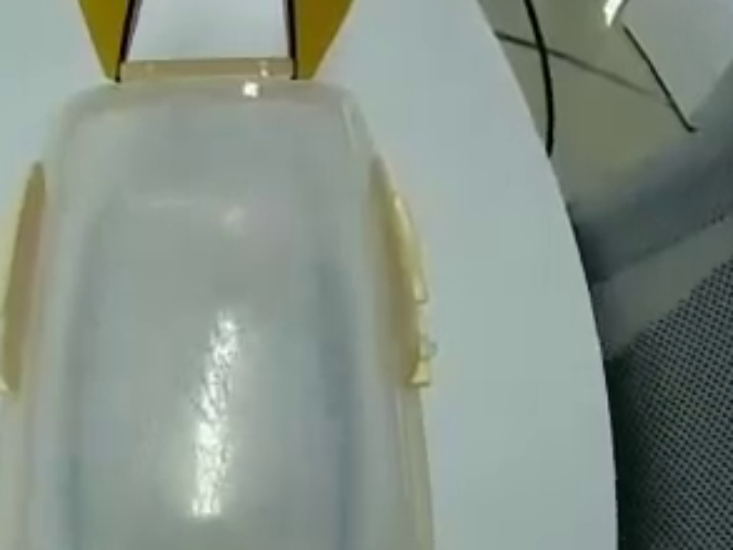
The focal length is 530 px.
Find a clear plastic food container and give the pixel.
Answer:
(213, 368)

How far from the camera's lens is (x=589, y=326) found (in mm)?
259

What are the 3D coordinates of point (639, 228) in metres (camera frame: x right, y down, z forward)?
(0.154, -0.033, 0.270)

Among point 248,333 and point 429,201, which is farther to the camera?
point 429,201

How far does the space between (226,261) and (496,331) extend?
0.126 metres

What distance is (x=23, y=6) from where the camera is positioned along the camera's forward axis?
31.0cm

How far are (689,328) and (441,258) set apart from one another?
0.460 feet

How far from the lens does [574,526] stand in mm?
204

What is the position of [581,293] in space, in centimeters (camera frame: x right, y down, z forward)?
(11.6, 0.5, 26.8)

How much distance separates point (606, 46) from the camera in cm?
216.0

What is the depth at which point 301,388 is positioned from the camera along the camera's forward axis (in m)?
0.202

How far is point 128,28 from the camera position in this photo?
165 millimetres

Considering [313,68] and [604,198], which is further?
[604,198]

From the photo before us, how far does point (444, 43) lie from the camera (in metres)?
0.360

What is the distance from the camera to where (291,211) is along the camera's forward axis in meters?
0.245

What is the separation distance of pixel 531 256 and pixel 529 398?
0.257 feet

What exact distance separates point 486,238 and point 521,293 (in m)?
0.033

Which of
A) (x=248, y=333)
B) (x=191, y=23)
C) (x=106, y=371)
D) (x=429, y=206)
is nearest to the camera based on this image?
(x=106, y=371)
